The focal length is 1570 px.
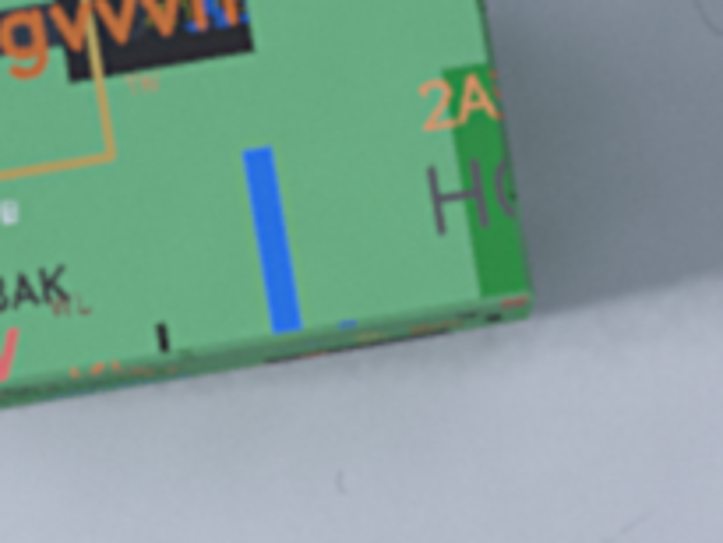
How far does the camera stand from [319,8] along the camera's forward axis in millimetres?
158

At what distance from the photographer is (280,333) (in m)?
0.156

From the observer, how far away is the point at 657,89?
22.1cm

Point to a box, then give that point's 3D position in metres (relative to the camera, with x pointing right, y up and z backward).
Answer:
(93, 139), at (-0.026, 0.013, -0.159)

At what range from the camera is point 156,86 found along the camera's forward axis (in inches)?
6.26

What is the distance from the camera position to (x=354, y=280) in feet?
0.512

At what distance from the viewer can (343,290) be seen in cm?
15.6
